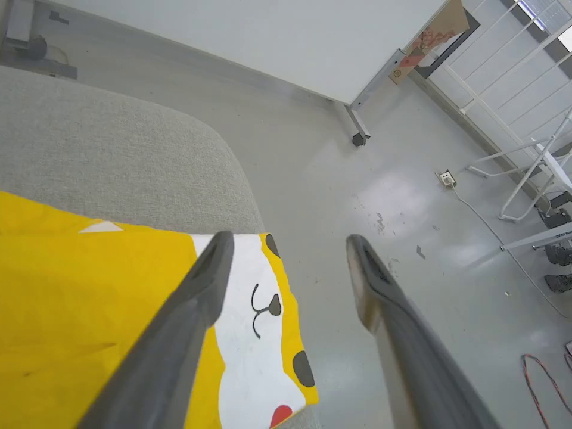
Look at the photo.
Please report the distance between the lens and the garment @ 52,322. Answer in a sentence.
The distance from the camera to the garment @ 52,322 is 0.144 m.

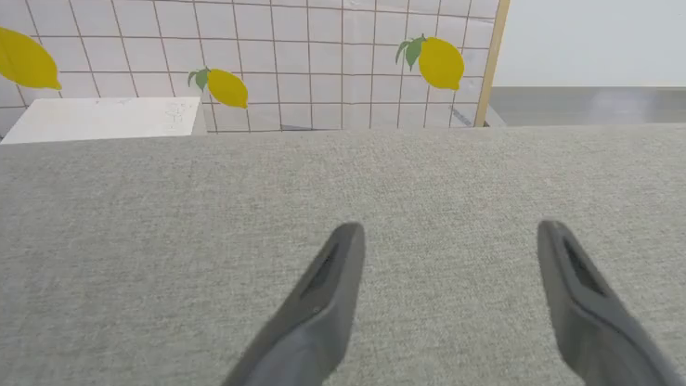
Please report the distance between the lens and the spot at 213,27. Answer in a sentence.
The distance from the camera to the spot at 213,27 is 0.682 m.

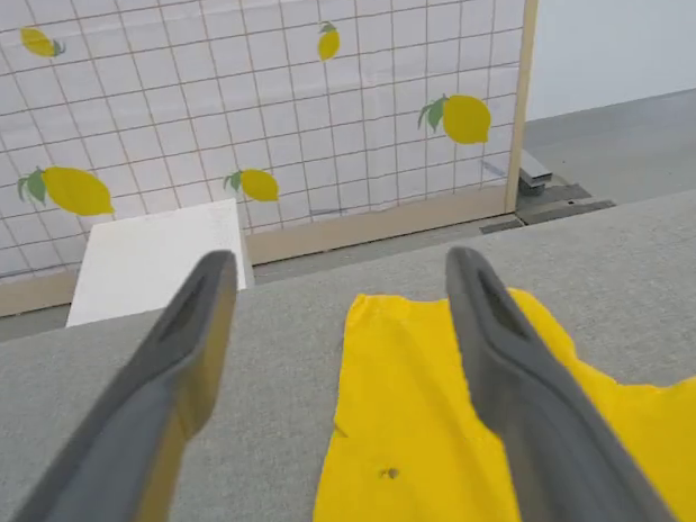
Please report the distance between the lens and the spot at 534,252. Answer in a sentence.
The distance from the camera to the spot at 534,252 is 0.364 m.

